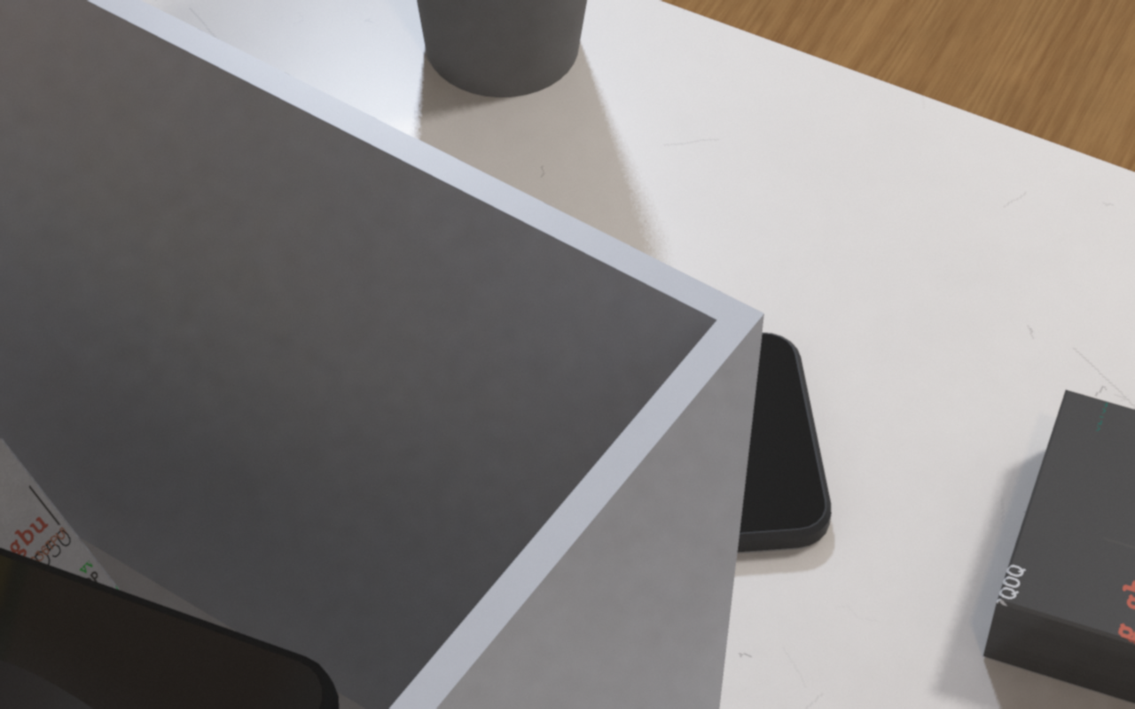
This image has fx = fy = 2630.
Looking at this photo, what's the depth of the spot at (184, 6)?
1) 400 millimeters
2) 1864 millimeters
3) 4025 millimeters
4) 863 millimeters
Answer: 4
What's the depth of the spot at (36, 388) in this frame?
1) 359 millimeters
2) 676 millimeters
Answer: 2
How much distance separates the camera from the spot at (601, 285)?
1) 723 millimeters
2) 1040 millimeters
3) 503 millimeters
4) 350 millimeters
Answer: 3
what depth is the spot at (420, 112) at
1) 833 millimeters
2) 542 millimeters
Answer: 1
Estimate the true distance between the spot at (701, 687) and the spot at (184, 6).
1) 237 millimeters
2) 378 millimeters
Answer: 2
